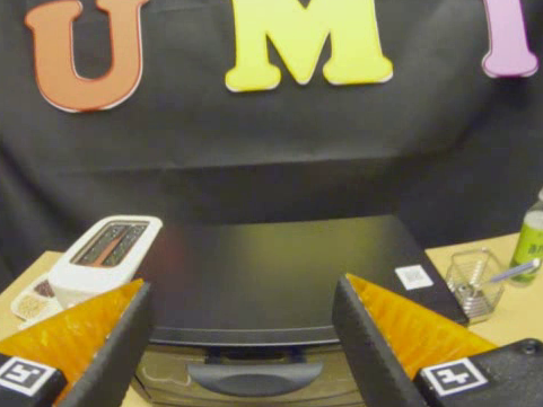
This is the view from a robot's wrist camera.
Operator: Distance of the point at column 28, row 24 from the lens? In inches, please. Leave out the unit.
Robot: 23.8
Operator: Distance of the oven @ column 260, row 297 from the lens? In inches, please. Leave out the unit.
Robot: 12.9
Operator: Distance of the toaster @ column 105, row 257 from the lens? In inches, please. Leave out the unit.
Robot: 17.1
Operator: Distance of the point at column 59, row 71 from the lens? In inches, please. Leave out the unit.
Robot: 25.7
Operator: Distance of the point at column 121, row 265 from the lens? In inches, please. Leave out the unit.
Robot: 16.5
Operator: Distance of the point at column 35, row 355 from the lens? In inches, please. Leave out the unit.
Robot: 3.2
